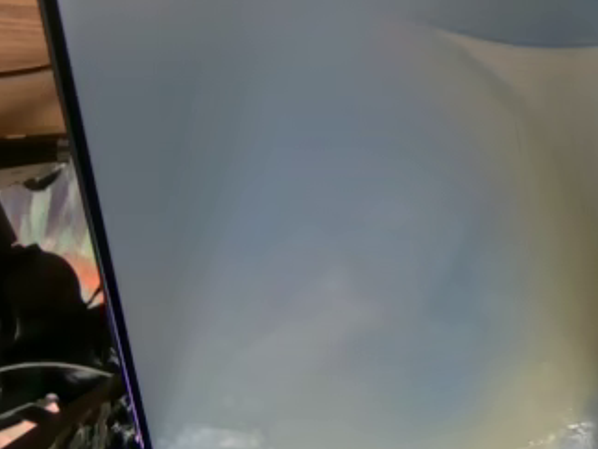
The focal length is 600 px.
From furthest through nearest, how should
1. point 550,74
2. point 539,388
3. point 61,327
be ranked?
1. point 61,327
2. point 539,388
3. point 550,74

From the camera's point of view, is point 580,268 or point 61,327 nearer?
point 580,268

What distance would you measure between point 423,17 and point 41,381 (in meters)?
0.496

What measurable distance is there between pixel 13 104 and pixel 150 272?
0.446 meters

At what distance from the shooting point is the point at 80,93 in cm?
7.1

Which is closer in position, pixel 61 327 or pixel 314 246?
pixel 314 246

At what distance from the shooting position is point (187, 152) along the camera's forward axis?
73 millimetres

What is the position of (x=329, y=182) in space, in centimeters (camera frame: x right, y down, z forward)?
(0.4, -0.5, 7.2)

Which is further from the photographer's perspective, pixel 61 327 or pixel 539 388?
pixel 61 327

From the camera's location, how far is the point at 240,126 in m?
0.070

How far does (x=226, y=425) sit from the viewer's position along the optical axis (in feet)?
0.302

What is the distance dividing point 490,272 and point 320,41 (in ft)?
0.117

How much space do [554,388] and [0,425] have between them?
20.16 inches

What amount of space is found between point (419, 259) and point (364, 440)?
33 millimetres

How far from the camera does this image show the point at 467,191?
0.230 feet

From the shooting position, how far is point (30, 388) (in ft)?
1.620

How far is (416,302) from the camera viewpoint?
7.9 cm

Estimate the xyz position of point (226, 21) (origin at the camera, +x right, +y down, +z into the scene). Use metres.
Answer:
(-0.008, -0.022, 0.065)

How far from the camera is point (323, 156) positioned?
71 mm

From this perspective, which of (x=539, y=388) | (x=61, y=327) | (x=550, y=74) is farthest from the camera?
(x=61, y=327)

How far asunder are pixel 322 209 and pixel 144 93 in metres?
0.024

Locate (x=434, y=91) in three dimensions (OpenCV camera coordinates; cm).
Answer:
(1.5, -1.5, 6.5)

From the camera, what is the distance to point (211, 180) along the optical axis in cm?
7.4
